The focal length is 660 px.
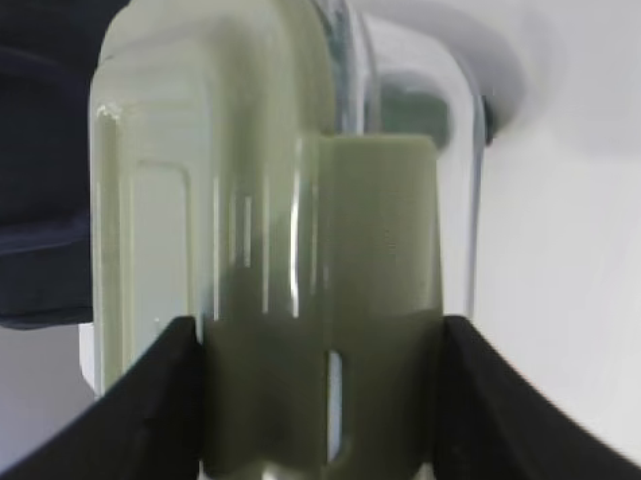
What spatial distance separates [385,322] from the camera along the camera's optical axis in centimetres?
10.1

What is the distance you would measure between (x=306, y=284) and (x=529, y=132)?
0.196 m

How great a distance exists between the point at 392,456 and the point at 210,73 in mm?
67

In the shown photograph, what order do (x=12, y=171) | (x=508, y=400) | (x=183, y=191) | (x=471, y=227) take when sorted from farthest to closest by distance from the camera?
(x=12, y=171) → (x=471, y=227) → (x=183, y=191) → (x=508, y=400)

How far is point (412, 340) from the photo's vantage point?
0.339ft

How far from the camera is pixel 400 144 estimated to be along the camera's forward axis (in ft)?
0.327

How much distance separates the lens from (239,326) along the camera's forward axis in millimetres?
104

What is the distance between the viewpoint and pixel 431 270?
0.343 ft

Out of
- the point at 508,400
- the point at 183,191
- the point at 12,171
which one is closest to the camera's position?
the point at 508,400

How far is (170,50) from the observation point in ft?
0.402

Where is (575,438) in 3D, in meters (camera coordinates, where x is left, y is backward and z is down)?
(-0.030, -0.080, 0.024)

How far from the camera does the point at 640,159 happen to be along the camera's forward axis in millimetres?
229

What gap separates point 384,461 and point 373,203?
0.040 meters

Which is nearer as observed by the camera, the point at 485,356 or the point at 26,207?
the point at 485,356

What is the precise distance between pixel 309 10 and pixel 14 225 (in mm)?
338

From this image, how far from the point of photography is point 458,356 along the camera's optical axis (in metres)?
0.100

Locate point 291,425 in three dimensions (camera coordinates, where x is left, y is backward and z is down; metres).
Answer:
(0.004, -0.100, 0.028)

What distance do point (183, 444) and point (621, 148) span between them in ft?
0.644

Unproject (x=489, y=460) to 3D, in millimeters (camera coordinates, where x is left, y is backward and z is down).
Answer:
(-21, -83, 27)

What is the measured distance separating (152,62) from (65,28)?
0.316 meters

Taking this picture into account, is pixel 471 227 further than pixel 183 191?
Yes

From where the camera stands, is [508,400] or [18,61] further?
[18,61]

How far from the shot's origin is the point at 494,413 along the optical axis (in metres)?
0.085
